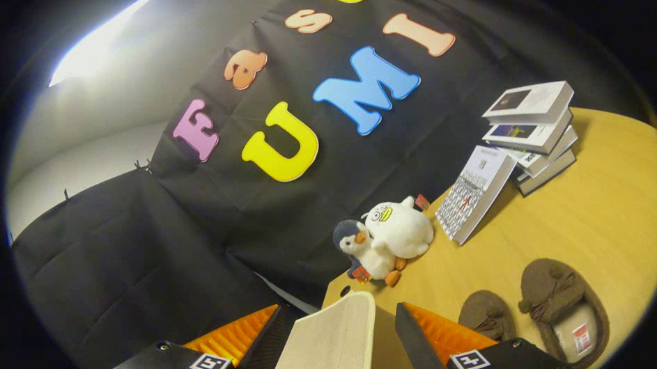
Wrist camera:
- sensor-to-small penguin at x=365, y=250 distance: 0.58 m
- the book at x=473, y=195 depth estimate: 0.45 m
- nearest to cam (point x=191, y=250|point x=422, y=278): Point x=422, y=278
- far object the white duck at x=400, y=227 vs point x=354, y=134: Point x=354, y=134
